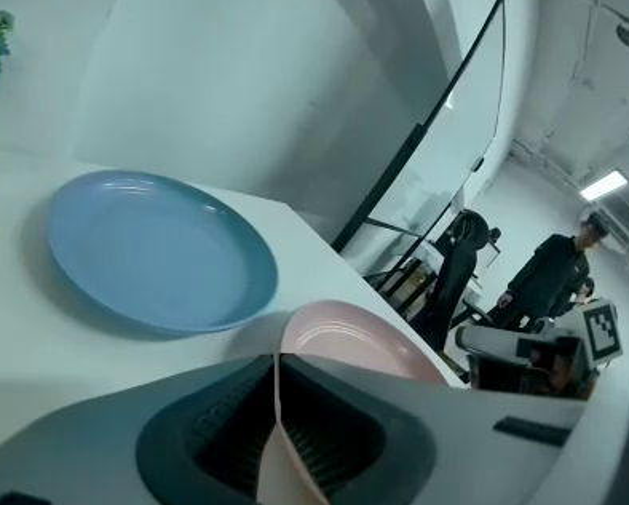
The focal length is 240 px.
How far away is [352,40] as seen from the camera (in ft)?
2.022

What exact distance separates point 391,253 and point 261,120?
2.432 m

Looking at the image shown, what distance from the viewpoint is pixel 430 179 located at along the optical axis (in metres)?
0.995

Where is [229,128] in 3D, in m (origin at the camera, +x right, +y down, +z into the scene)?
(-0.222, -0.335, 0.572)

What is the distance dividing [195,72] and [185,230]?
41.0 cm

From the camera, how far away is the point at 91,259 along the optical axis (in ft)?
0.534

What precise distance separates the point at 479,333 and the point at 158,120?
0.677 m

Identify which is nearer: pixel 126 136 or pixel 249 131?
pixel 126 136

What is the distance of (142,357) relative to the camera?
0.144 metres

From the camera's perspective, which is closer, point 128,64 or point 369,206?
point 128,64

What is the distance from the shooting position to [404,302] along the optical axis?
2676mm

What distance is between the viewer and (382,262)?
9.087 feet

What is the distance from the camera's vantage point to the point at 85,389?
0.100m

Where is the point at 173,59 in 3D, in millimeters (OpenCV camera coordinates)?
(-282, -408, 363)

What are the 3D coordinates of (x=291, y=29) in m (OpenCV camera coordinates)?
(-0.038, -0.573, 0.481)

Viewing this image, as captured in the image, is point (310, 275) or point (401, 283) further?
point (401, 283)

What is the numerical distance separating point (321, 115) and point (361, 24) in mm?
333

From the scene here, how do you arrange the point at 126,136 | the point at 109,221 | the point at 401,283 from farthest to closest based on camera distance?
the point at 401,283 > the point at 126,136 > the point at 109,221

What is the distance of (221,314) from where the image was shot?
8.69 inches

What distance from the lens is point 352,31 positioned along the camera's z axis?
1.937ft

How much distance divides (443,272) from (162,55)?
1.578 metres

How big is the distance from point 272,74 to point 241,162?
268 mm

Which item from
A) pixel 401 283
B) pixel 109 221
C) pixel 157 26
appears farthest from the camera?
pixel 401 283
